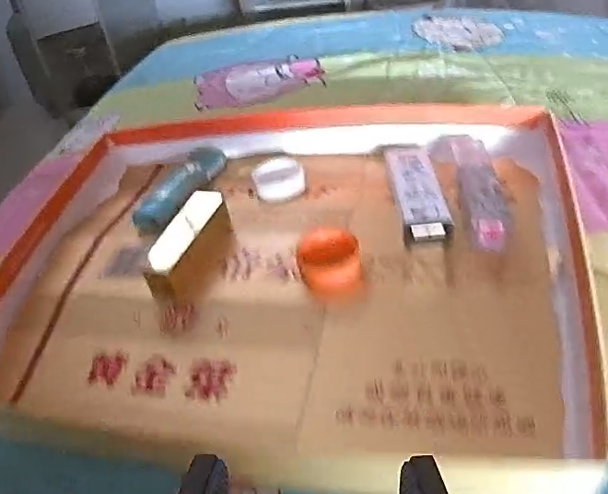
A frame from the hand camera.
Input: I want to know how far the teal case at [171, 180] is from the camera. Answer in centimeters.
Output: 34.8 centimeters or so.
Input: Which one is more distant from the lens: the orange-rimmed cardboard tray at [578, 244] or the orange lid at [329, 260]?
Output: It would be the orange lid.
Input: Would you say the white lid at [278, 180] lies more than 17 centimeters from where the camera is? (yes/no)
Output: yes
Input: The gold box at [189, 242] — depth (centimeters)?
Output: That's 28.1 centimeters.
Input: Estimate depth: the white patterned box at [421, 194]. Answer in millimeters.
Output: I'd say 290 millimeters.
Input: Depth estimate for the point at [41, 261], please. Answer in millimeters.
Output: Maybe 322 millimeters.
